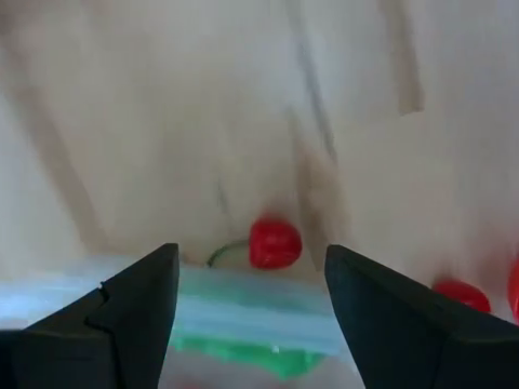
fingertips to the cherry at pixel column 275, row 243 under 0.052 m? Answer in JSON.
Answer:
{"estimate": false}
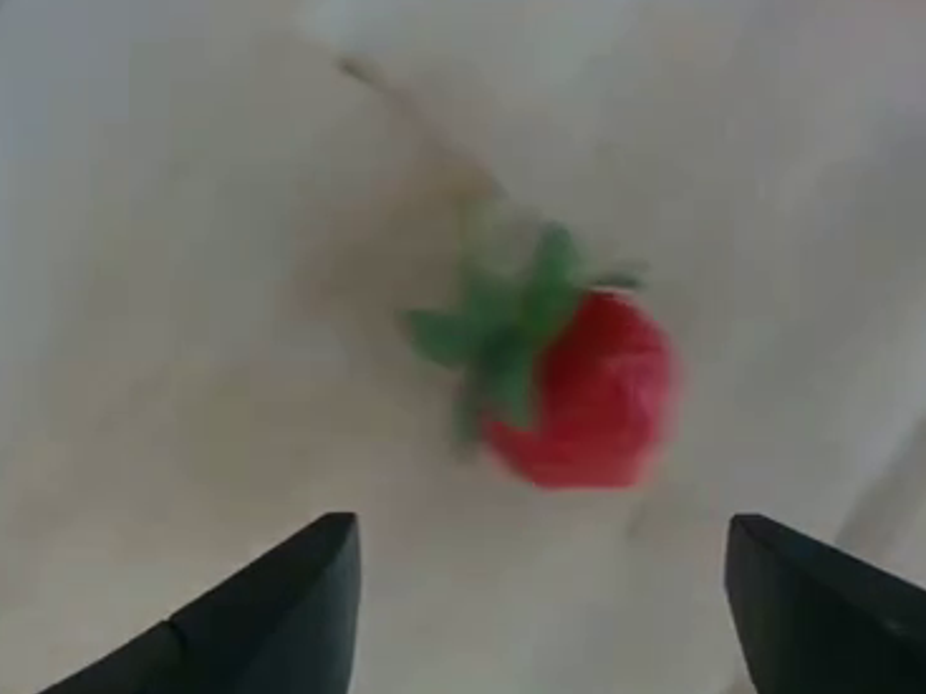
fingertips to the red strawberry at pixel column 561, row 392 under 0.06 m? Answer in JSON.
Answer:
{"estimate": true}
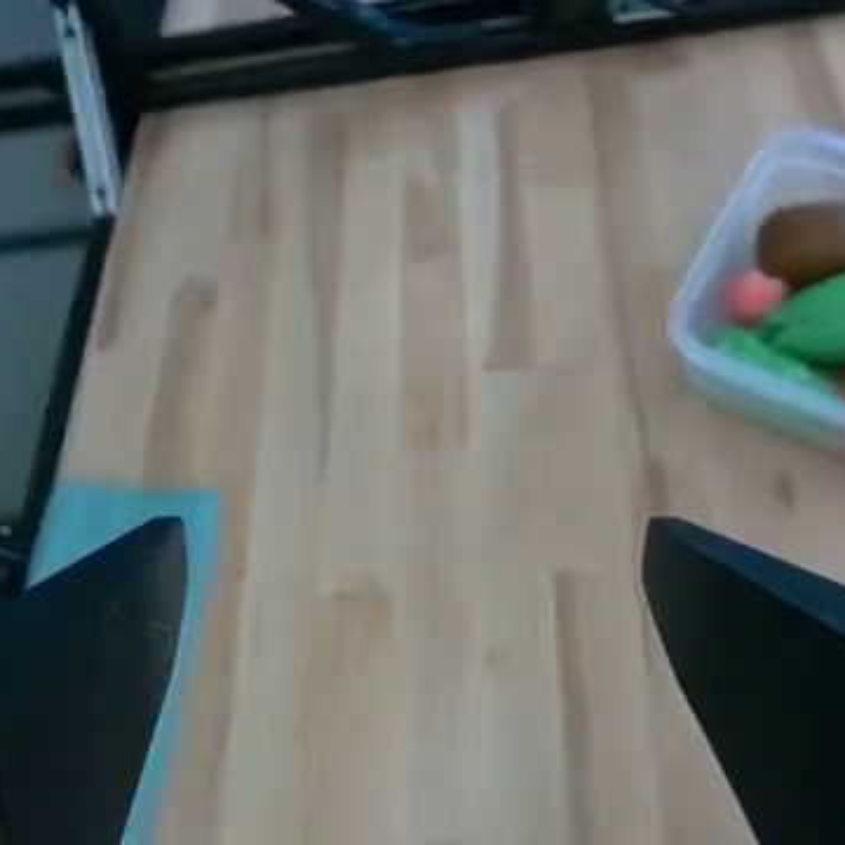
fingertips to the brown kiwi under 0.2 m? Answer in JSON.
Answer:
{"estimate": false}
